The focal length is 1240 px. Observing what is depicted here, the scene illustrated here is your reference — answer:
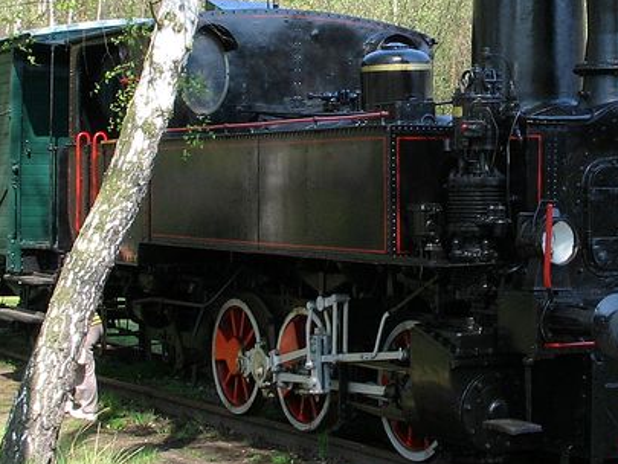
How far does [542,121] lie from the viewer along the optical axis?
6453mm

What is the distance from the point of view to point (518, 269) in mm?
6497

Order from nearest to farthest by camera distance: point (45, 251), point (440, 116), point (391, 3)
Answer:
point (440, 116) → point (45, 251) → point (391, 3)

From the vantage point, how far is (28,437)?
6801 mm

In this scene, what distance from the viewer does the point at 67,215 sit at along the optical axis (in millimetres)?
10783

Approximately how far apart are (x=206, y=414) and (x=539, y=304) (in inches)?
145

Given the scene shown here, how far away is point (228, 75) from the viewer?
28.7 ft

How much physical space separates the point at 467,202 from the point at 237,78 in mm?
2877

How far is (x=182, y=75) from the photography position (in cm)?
713

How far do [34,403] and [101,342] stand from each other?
18.8 ft

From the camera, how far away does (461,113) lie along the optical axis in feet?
21.4

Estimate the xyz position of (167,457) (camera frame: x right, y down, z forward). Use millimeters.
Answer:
(-910, 1444, 8128)

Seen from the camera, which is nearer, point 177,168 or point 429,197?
point 429,197

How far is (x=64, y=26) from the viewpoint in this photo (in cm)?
1089

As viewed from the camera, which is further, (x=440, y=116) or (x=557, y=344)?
(x=440, y=116)

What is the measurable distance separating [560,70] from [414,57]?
918mm

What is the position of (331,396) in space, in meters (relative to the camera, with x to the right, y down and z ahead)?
(0.15, 1.07, 8.20)

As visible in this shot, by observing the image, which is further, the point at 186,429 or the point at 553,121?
the point at 186,429

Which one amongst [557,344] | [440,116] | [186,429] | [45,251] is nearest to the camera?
[557,344]

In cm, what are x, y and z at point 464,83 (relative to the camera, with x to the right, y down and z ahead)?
(83, -80, 658)

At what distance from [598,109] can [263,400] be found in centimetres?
369

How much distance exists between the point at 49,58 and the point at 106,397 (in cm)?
319

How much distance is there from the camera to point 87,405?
9.00 meters
